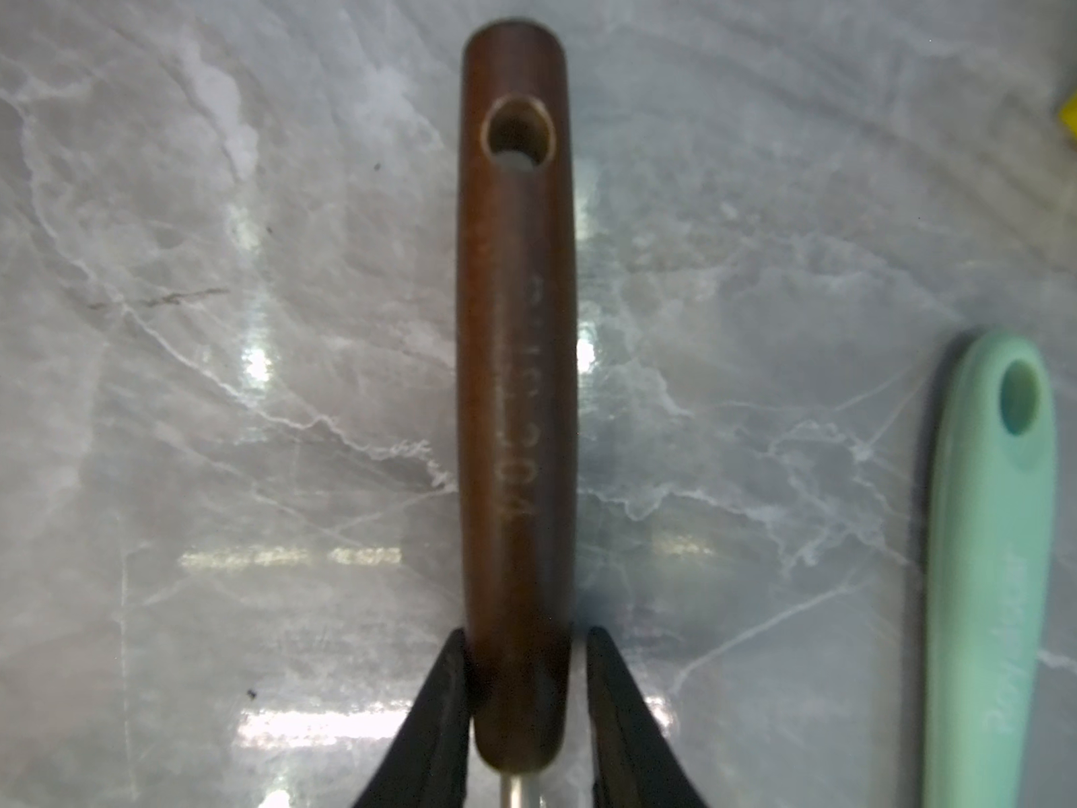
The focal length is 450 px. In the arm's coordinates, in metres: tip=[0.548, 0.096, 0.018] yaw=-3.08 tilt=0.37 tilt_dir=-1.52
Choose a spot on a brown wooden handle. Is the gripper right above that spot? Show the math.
Brown wooden handle: pixel (519, 666)
Spot straight below the gripper: (533, 653)
Offset right in the image ~ -0.002 m
Offset up in the image ~ 0.009 m (measured in the arm's xy plane; from this camera angle, the point appears below the landing spot)
Image right, in the arm's axes = (cos(yaw), sin(yaw)) = (cos(-3.08), sin(-3.08)) = (-0.998, -0.062)
Image up, in the arm's axes = (-sin(yaw), cos(yaw)) = (0.062, -0.998)
Move = offset right * image right + offset up * image up = -0.002 * (-0.998, -0.062) + 0.009 * (0.062, -0.998) = (0.003, -0.009) m
New position = tip + move = (0.548, 0.096) + (0.003, -0.009) = (0.551, 0.087) m
Length of the move = sqrt(0.003**2 + (-0.009)**2) = 0.009 m
Lined up (within 0.02 m)? 0.009 < 0.02, so yes
